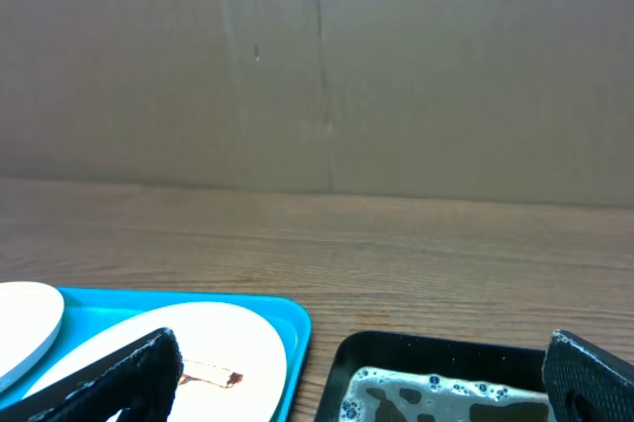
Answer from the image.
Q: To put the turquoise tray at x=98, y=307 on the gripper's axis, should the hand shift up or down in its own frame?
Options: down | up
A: down
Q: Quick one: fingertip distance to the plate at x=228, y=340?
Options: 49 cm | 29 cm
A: 29 cm
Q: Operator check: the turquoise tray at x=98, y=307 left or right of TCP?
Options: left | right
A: left
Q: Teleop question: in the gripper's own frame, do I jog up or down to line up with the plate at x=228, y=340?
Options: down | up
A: down
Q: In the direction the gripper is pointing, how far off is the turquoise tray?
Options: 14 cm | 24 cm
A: 24 cm
